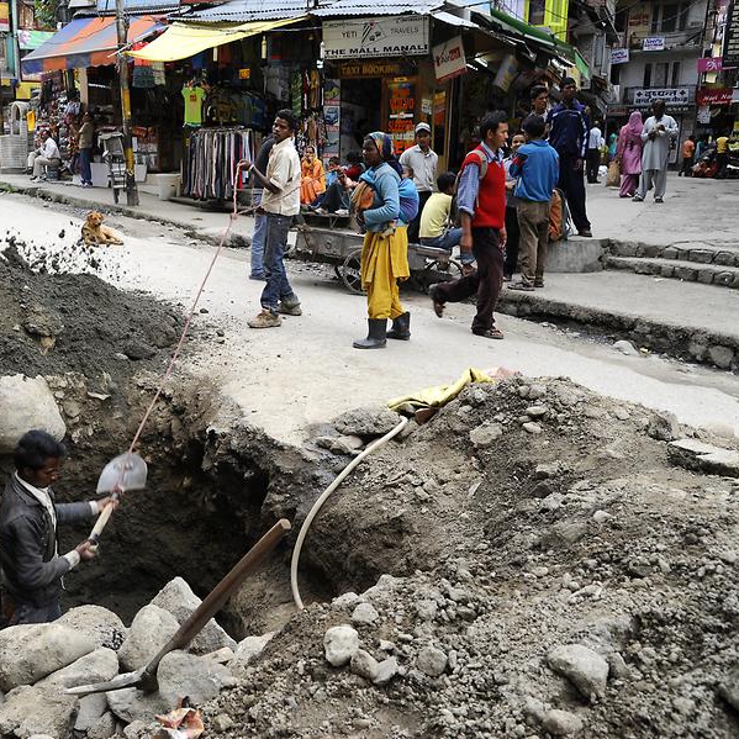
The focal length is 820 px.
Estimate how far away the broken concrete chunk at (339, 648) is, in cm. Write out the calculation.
Endpoints: (341, 624), (341, 666)
Actual size ≈ 13.7 cm
Size in pixels = 666 − 624 = 42 px
Distance = focal length × actual size / size in pixels = 820 × 13.7 / 42 = 267.5 cm
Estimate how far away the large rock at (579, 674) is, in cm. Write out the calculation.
Endpoints: (551, 650), (603, 694)
Actual size ≈ 19.5 cm
Size in pixels = √((603 − 551)² + (694 − 650)²) = 68 px
Distance = focal length × actual size / size in pixels = 820 × 19.5 / 68 = 235.1 cm
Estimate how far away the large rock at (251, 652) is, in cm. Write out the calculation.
Endpoints: (229, 668), (274, 632)
Actual size ≈ 22.2 cm
Size in pixels = √((274 − 229)² + (668 − 632)²) = 58 px
Distance = focal length × actual size / size in pixels = 820 × 22.2 / 58 = 313.9 cm
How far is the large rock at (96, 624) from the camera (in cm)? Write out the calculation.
Endpoints: (70, 608), (124, 640)
Actual size ≈ 29.5 cm
Size in pixels = √((124 − 70)² + (640 − 608)²) = 63 px
Distance = focal length × actual size / size in pixels = 820 × 29.5 / 63 = 384.0 cm
